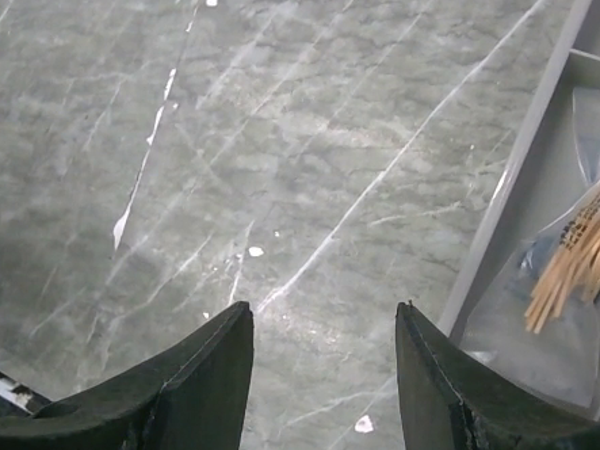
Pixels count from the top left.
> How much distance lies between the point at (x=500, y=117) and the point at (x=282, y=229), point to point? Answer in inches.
4.9
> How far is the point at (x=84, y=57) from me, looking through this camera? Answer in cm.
33.5
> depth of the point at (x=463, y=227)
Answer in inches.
10.0
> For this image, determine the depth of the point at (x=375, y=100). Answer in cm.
27.2
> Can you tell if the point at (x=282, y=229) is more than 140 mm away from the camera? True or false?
true
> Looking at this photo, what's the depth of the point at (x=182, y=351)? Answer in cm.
10.7
